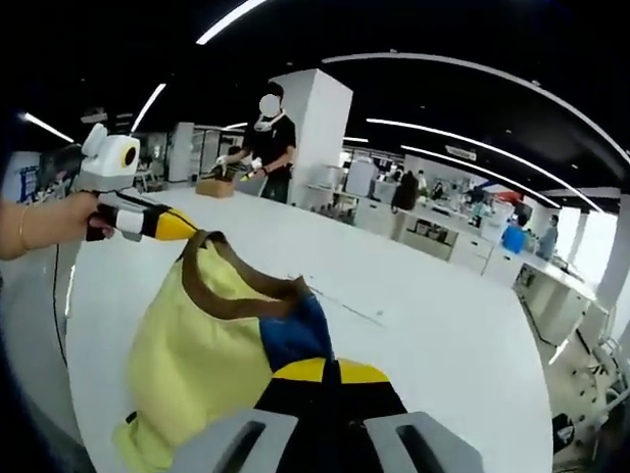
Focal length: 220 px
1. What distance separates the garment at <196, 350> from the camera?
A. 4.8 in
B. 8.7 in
A
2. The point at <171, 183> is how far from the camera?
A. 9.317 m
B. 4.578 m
B
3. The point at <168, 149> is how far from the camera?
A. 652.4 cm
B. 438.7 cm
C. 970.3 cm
B
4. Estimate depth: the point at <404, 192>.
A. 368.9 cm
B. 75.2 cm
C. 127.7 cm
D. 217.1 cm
D
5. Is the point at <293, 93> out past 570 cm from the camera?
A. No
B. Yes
A
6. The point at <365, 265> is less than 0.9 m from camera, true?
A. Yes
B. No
A
